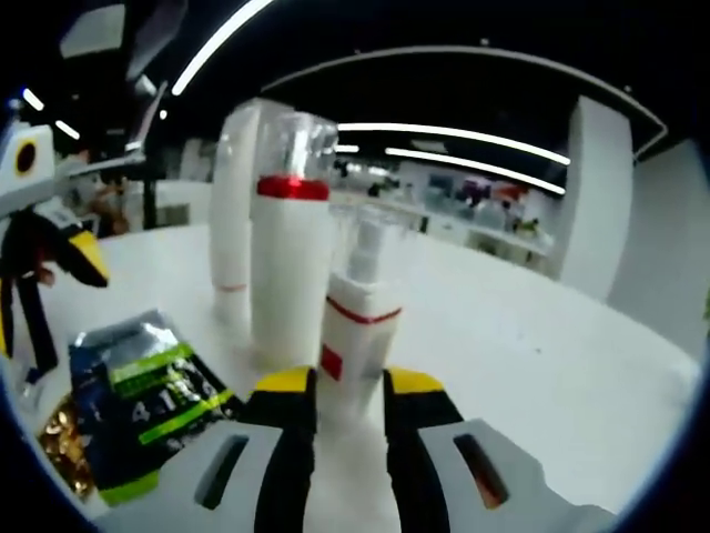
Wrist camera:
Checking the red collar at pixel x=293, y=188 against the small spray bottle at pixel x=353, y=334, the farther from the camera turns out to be the red collar.
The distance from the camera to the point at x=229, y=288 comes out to 7.7 inches.
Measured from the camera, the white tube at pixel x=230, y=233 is 7.0 inches away.
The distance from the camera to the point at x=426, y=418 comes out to 2.6 inches.
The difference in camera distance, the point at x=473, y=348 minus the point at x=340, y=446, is 4.3 inches.
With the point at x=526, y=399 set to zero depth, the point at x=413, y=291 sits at 7.7 inches.
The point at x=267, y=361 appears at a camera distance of 6.3 inches.
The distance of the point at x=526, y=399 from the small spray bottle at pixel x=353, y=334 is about 7.1 inches.
